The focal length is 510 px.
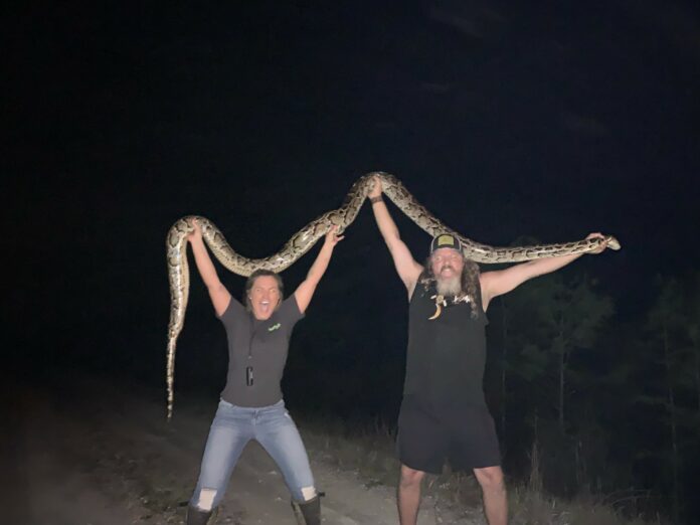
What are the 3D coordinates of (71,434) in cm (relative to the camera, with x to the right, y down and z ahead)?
(-471, 292, 865)

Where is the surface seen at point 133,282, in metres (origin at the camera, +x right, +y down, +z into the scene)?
(-15.37, 1.39, 36.25)

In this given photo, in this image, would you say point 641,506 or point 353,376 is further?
point 353,376

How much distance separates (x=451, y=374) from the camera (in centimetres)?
388

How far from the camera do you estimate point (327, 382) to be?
23.6 m

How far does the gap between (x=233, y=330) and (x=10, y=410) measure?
363 inches

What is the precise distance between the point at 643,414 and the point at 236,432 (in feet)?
96.6

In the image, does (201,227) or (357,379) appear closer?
(201,227)

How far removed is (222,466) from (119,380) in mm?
13698

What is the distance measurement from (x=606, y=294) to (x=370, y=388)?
12.0 meters

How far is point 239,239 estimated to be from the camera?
31172 millimetres

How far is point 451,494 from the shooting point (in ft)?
19.5

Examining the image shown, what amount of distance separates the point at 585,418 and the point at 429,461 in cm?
2452

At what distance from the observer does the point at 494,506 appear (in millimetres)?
3822

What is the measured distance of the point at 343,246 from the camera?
111 feet

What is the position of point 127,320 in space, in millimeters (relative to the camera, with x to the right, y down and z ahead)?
(-14182, 3681, 32531)

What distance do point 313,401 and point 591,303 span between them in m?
12.9

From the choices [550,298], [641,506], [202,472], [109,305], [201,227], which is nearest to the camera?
[202,472]

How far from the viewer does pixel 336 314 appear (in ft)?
109

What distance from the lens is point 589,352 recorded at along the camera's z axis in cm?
2688

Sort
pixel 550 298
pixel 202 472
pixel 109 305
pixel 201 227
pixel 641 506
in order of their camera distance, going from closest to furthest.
pixel 202 472 < pixel 201 227 < pixel 641 506 < pixel 550 298 < pixel 109 305

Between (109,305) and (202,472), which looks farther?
(109,305)

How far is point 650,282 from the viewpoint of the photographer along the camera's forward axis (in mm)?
24641
